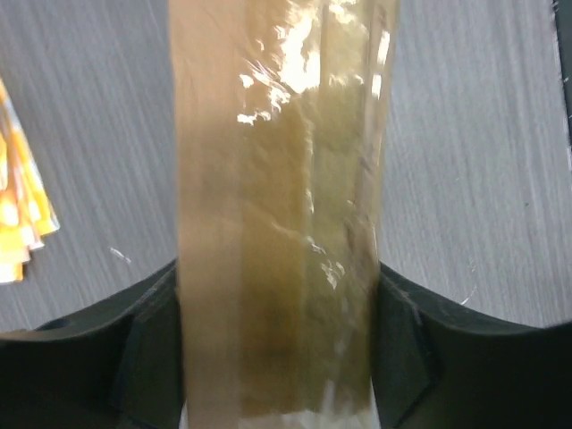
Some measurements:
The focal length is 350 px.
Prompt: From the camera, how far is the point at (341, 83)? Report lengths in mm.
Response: Its depth is about 102 millimetres.

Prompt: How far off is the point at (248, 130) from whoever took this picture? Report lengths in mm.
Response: I'd estimate 101 millimetres.

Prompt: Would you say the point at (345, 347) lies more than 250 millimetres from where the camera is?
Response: no

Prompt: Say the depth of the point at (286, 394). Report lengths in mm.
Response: About 113 millimetres.

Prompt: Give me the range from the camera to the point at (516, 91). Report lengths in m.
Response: Its depth is about 0.256 metres.

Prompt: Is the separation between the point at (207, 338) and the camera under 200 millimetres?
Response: yes

